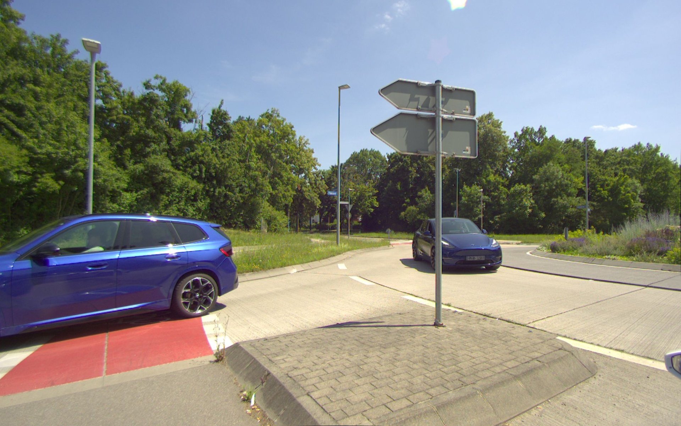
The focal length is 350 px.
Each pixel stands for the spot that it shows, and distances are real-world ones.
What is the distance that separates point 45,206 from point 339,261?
13.5 metres

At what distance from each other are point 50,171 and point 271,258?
11080mm

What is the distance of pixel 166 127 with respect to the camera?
22.7m

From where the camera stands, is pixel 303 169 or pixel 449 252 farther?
pixel 303 169

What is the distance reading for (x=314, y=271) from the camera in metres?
10.3

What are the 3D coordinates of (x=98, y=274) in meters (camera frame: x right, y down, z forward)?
(-3.22, 0.75, 4.59)

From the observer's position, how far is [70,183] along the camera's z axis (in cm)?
1635

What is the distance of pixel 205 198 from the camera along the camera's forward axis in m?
23.5

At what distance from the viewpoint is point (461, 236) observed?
1059cm

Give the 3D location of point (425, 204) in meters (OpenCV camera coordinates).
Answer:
(13.13, -1.64, 55.43)

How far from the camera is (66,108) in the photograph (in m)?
15.3

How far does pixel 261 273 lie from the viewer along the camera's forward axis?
985cm

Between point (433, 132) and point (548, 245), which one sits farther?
point (548, 245)

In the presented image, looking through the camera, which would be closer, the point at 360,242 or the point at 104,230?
the point at 104,230

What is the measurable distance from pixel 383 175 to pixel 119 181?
57.4 m

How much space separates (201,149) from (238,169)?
2.99 metres

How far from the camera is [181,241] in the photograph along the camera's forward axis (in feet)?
22.3

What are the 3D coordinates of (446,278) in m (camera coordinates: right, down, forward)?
(2.61, 1.53, 8.79)

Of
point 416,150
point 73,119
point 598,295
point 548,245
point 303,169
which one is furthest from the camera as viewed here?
point 303,169

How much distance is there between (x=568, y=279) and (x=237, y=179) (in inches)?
886

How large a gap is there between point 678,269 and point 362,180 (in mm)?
63095

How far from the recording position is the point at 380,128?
14.2 feet

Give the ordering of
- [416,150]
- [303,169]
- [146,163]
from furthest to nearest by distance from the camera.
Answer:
[303,169] > [146,163] > [416,150]
